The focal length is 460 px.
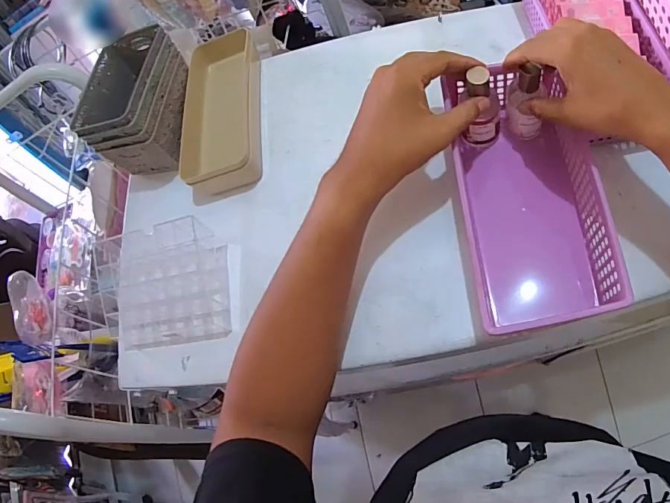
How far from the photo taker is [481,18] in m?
0.490

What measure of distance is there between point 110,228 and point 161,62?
277 mm

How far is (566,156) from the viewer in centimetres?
39.2

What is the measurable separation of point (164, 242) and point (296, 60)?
277mm

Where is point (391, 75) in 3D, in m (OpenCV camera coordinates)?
(0.041, -0.137, 0.340)

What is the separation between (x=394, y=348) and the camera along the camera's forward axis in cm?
40.4

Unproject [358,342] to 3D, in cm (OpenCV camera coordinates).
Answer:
(1.9, 8.3, 41.6)

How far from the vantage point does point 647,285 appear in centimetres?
34.5

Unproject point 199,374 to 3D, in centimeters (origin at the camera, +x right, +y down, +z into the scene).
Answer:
(-14.6, 12.7, 45.4)

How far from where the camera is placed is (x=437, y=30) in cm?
50.1

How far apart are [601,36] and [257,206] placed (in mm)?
374

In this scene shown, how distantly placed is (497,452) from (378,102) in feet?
1.053

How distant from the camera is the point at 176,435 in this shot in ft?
2.669

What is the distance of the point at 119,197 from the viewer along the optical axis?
679 mm

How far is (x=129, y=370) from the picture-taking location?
485 millimetres

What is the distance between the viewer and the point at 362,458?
140.3 centimetres
